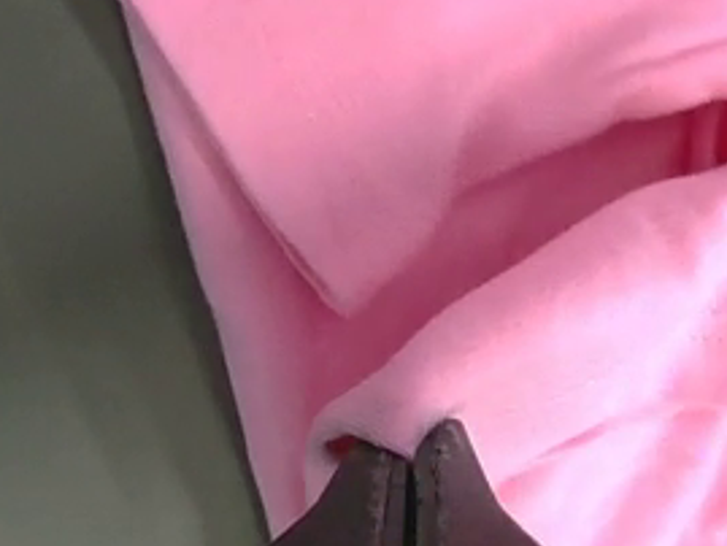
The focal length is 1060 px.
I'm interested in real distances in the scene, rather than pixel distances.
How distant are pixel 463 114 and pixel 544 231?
3.0 centimetres

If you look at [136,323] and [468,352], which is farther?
[136,323]

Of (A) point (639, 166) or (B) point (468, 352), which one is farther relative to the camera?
(A) point (639, 166)

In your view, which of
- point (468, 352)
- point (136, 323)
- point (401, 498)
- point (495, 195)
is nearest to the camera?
point (401, 498)

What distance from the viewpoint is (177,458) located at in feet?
0.59

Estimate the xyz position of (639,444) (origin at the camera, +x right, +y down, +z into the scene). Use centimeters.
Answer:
(5.2, 3.2, 19.6)

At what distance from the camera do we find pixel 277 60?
162 mm

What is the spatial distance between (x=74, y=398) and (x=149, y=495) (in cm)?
2.4

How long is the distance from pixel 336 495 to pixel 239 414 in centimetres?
7.6

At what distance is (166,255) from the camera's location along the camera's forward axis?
0.17 meters

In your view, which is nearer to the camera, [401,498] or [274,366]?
[401,498]

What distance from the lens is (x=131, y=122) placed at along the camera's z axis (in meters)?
0.16

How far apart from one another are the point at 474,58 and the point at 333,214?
3.7 centimetres

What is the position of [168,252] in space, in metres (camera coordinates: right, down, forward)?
(-0.031, -0.003, 0.170)

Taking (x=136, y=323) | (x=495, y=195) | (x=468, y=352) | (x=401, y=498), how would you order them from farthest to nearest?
1. (x=495, y=195)
2. (x=136, y=323)
3. (x=468, y=352)
4. (x=401, y=498)

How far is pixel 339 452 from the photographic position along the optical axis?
0.14 metres

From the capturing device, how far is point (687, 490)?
8.11 inches

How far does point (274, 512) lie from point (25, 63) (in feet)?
0.28

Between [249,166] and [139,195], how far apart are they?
1.8 cm

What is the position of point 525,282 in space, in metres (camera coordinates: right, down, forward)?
(0.024, 0.001, 0.156)

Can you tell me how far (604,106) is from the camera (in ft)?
0.64

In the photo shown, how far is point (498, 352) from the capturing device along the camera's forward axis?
0.489ft

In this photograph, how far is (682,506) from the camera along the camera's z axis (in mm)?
207
